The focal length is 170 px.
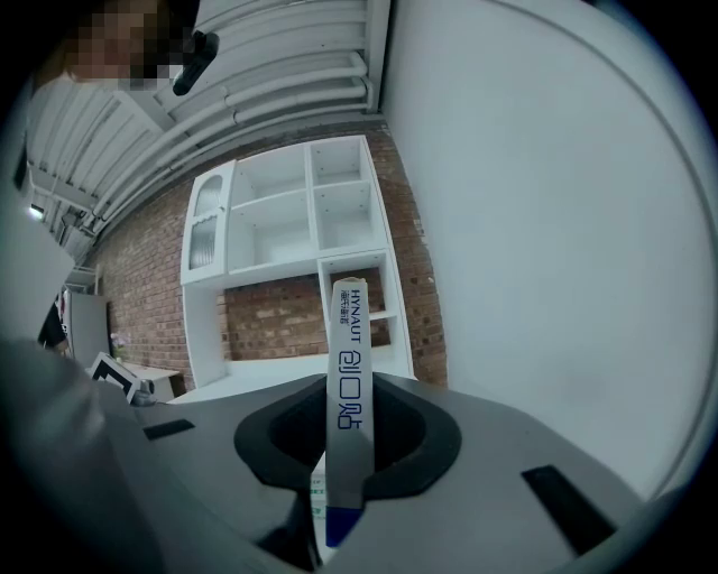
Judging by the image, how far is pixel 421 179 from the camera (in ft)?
2.77

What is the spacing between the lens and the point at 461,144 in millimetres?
467

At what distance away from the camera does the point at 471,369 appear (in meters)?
0.65

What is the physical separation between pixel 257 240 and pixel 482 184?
1.08m

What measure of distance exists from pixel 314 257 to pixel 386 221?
1.040ft

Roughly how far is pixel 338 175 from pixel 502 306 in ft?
3.48

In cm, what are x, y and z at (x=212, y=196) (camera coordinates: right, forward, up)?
(-73.2, 63.1, 45.7)

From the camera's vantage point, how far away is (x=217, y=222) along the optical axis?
0.61 m

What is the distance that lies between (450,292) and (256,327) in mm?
1070

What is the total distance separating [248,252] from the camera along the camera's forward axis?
0.78 meters

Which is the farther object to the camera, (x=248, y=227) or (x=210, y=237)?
(x=248, y=227)

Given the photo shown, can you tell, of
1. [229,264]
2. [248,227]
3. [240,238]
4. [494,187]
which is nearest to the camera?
[494,187]

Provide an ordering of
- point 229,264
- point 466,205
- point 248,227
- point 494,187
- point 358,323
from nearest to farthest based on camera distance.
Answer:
point 358,323, point 494,187, point 466,205, point 229,264, point 248,227

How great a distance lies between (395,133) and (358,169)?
499mm

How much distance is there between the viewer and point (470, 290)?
632mm

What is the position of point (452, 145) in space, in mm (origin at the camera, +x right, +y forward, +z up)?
(381, 515, 581)

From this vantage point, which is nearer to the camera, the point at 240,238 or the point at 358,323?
the point at 358,323

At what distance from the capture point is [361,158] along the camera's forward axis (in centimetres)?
78.0

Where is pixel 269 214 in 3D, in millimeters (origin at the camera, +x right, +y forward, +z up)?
(-450, 762, 371)

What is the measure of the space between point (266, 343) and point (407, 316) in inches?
31.83

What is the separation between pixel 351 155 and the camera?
80.0 centimetres

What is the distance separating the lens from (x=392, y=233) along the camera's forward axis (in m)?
0.96

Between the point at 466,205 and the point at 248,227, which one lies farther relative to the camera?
the point at 248,227
